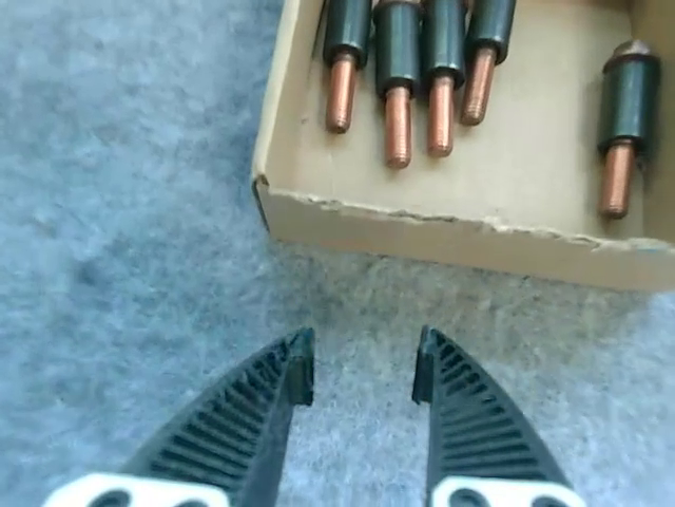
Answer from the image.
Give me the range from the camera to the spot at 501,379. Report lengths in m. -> The spot at 501,379 sits about 0.172 m away.
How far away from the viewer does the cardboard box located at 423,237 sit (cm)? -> I'd say 15.0 cm.
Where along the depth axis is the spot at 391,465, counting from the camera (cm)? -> Estimated at 16.1 cm.
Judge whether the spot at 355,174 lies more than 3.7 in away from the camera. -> Yes
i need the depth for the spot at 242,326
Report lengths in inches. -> 6.7 in or so.
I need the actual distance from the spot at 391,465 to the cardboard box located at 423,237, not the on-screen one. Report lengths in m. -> I'd say 0.078 m.
